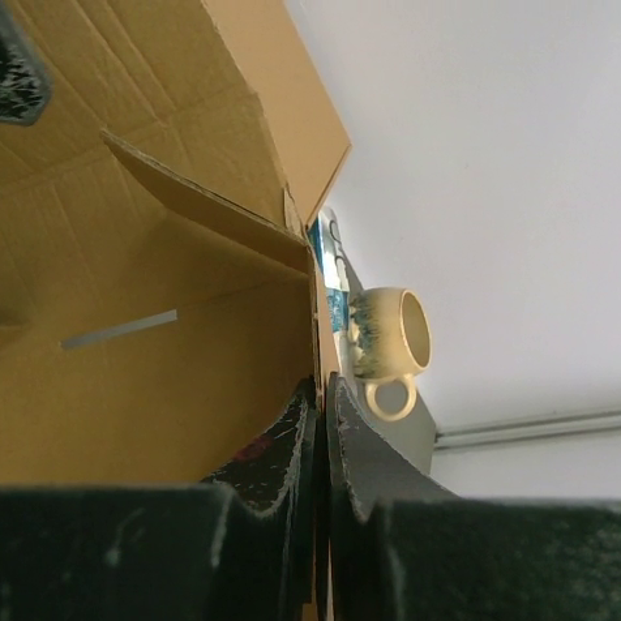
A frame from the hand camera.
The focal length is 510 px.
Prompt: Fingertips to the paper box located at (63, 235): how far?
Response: Approx. 12.2 cm.

